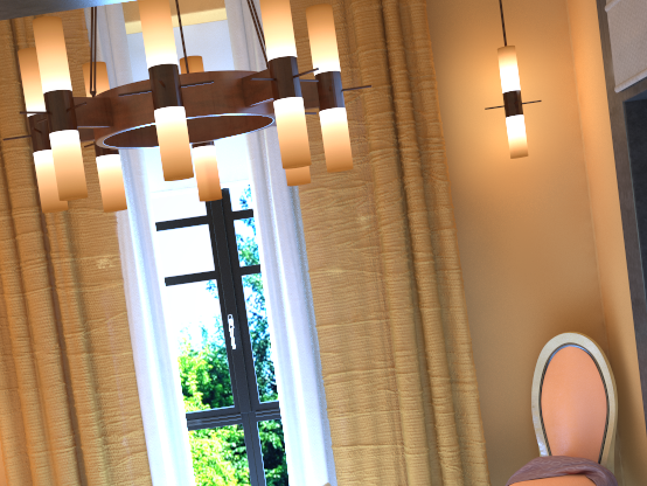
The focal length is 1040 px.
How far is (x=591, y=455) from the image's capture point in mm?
5021

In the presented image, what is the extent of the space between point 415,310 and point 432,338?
177 mm

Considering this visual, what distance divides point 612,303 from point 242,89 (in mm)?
2698

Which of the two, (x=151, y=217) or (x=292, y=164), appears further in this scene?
(x=151, y=217)

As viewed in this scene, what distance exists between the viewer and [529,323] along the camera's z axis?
17.6 feet

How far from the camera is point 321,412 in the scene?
5256mm

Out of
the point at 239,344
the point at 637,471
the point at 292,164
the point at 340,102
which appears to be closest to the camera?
the point at 292,164

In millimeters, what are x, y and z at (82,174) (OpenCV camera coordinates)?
(-719, -203, 3091)

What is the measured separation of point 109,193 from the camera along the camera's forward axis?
3743mm

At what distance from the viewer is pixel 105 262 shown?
5170mm

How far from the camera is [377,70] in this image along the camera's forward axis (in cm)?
515

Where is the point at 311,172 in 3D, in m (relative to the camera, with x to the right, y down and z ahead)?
(-0.06, -0.35, 5.20)

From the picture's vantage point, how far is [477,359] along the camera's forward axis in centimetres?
535

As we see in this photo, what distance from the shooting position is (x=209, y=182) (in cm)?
389

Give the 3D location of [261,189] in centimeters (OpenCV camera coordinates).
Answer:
(-32, -26, 525)

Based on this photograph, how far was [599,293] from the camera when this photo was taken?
5362 millimetres

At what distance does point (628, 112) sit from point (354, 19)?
1.41m

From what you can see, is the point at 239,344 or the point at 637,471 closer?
the point at 637,471

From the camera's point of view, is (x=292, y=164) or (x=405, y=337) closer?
(x=292, y=164)

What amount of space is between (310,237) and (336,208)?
0.20 meters

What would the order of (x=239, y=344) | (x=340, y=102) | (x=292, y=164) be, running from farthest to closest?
(x=239, y=344) → (x=340, y=102) → (x=292, y=164)

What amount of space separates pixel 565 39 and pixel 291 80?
2.70 metres

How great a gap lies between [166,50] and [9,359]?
275cm
